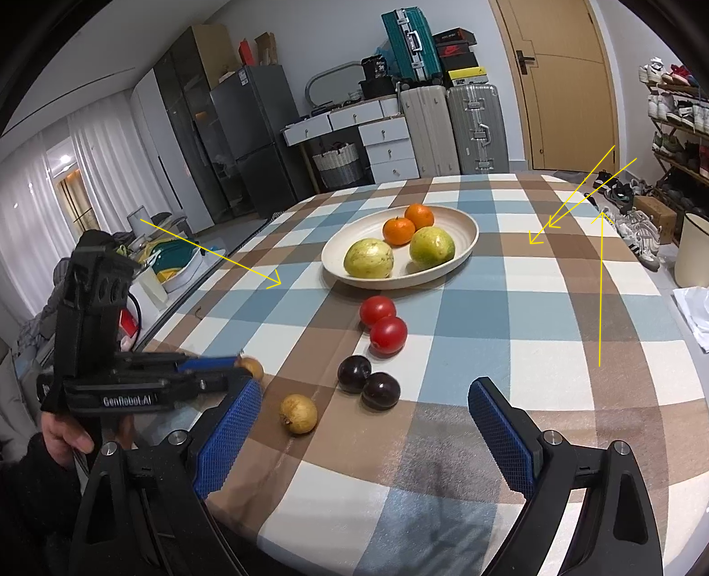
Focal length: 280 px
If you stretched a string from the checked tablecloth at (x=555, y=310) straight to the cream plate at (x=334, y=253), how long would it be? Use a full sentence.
The checked tablecloth at (x=555, y=310) and the cream plate at (x=334, y=253) sit about 0.273 m from each other.

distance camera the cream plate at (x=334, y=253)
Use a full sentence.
Relative to the camera, the cream plate at (x=334, y=253) sits at a depth of 0.368 m.

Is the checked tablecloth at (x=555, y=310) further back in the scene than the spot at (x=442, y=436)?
Yep

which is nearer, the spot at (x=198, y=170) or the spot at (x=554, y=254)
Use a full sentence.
Between the spot at (x=198, y=170) and the spot at (x=554, y=254), the one that comes first in depth is the spot at (x=554, y=254).

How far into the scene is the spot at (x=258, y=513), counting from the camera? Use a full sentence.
From the viewpoint of this photo, the spot at (x=258, y=513) is 0.133 m away.

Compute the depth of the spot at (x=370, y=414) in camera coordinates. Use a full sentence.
The range from the camera to the spot at (x=370, y=414) is 0.183 m.

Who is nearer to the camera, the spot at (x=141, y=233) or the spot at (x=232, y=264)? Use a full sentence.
In the depth comparison of the spot at (x=141, y=233) and the spot at (x=232, y=264), the closer one is the spot at (x=232, y=264).

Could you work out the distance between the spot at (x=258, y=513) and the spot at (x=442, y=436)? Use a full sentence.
Taking depth into account, the spot at (x=258, y=513) and the spot at (x=442, y=436) are 0.136 m apart.

